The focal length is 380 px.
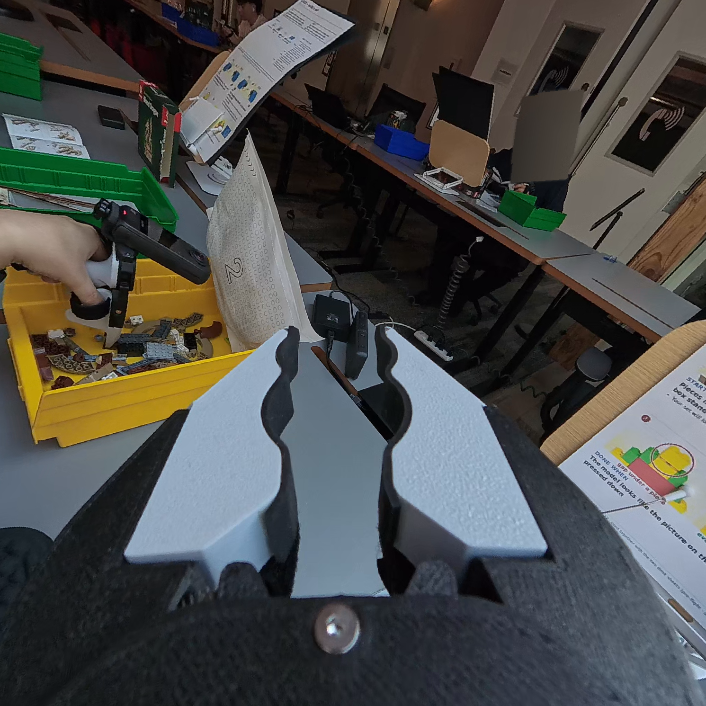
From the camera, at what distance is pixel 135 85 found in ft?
4.530

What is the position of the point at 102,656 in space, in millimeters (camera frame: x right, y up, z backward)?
(-31, -38, -46)

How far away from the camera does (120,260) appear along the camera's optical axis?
0.405 m

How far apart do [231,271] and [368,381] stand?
11.06 inches

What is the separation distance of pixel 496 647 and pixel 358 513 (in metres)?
0.437

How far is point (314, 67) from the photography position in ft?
16.517

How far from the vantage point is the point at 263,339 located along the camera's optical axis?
498 mm

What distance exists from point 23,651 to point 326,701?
0.138ft

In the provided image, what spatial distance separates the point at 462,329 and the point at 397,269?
0.756 m

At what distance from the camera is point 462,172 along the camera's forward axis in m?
1.977

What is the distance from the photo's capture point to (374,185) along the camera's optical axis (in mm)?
2320

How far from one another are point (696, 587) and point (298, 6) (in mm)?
1303

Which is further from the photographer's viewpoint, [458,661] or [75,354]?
[75,354]

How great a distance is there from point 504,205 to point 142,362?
1963 millimetres

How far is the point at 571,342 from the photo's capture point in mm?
2556

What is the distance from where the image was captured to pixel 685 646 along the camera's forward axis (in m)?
0.326

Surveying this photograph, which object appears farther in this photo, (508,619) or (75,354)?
(75,354)

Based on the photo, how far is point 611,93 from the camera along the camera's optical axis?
3.738 m

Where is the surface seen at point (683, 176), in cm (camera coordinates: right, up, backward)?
(288.0, 153.7, -345.2)

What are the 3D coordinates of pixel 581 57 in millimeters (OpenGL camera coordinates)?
(2210, 2865, -3838)
